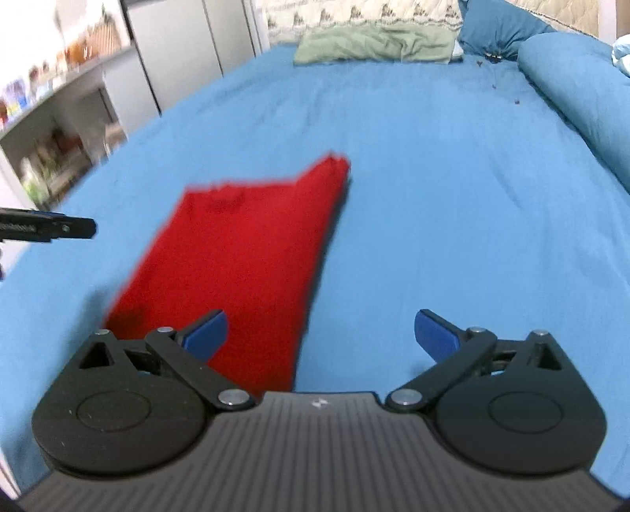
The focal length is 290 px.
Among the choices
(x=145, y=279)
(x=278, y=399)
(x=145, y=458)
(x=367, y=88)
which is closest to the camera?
(x=145, y=458)

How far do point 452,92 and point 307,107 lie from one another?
0.348 metres

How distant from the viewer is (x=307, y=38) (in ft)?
2.797

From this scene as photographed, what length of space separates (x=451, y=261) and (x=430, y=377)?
0.182m

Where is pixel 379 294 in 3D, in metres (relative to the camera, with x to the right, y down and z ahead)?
(0.042, 0.023, 0.215)

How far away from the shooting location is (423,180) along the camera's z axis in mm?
312

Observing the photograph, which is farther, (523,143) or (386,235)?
(523,143)

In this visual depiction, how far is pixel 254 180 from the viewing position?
345 mm

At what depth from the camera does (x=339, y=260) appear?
0.797ft

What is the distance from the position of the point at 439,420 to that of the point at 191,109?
2.759 ft

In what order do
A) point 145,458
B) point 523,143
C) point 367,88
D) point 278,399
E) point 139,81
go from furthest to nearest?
1. point 139,81
2. point 367,88
3. point 523,143
4. point 278,399
5. point 145,458

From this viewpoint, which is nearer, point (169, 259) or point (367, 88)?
point (169, 259)

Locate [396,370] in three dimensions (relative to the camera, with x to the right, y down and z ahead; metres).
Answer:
(0.048, 0.070, 0.178)

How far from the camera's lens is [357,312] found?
207mm

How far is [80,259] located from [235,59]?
139.0 centimetres

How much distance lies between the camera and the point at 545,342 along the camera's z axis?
7.4cm

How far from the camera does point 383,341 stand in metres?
0.190

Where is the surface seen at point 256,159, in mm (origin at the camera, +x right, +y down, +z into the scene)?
(-93, -145, 386)

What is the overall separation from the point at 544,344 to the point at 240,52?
1619mm

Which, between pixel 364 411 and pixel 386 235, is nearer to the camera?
pixel 364 411

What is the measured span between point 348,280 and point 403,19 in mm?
1345

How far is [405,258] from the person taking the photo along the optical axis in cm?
23.6

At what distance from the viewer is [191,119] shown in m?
0.584
